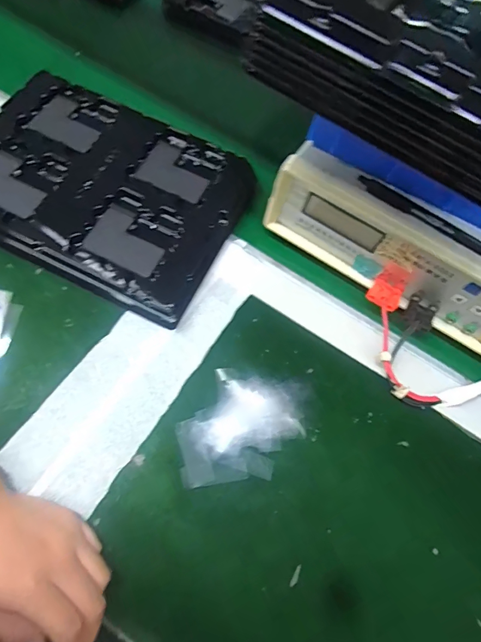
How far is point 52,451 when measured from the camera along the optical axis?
1.062 feet

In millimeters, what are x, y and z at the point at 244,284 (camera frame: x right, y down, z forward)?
(4, -39, 419)

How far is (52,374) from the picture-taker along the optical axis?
35.0cm

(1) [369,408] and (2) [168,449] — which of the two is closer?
(2) [168,449]

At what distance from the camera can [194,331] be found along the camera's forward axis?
0.388 metres

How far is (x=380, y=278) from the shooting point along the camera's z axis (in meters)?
0.408

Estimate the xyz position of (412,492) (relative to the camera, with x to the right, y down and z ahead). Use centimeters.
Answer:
(15.2, 15.3, 36.2)

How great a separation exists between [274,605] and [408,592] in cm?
11.2

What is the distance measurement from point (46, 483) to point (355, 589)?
0.261 m

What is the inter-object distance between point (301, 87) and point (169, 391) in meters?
0.264

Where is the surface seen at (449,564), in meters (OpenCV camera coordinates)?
(0.173, 0.202, 0.342)

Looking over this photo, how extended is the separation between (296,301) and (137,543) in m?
0.266

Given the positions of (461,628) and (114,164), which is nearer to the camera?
(461,628)

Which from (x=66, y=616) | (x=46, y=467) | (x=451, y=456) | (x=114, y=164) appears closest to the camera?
(x=66, y=616)

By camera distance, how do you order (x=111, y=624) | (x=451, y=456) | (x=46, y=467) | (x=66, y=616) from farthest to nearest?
(x=451, y=456) > (x=46, y=467) > (x=111, y=624) > (x=66, y=616)

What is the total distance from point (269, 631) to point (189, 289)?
11.25 inches

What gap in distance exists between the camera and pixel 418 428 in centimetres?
38.4

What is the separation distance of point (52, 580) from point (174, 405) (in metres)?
0.153

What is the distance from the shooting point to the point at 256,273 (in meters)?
0.429

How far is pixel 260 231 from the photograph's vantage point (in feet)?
1.461

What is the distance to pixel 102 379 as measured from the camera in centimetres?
35.7

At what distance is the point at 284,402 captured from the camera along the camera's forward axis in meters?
0.375
